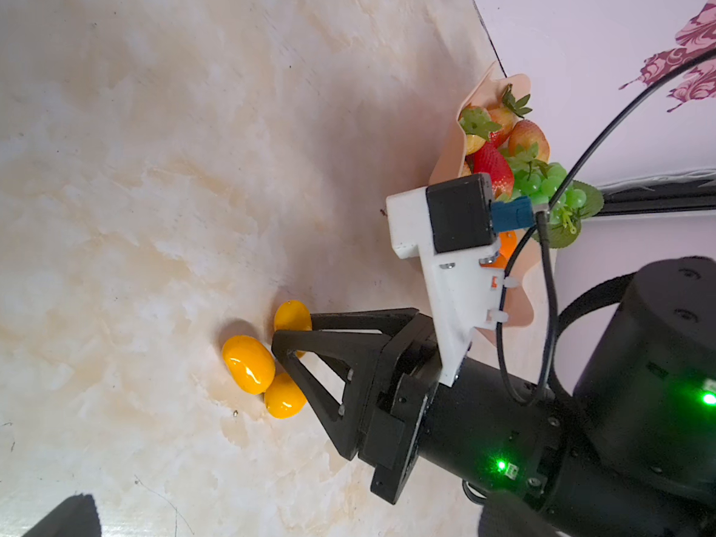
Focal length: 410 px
> Give me the range from the camera to the spot at (656,250). Reply in plain English.
It's roughly 873 mm from the lens.
> Say the depth of the spot at (114,72). Reply in plain English.
About 177 mm from the camera.
> What is the direct line distance between the spot at (69,4) and the spot at (656,250)? Reply in plain English.
roughly 974 mm
> What is the Euclidean distance between the spot at (665,217) and the spot at (602,103)? Reply in plain English.
Somewhere around 297 mm.
> Quick one: the spot at (602,103) or the spot at (104,176), which is farther out from the camera? Reply in plain English.
Looks like the spot at (602,103).
> Using depth, how far is the spot at (131,477) from the spot at (104,176)? Reply in plain English.
It comes to 140 mm.
> Camera-to-spot at (69,4) range? Reply in plain English.
Maybe 162 mm.
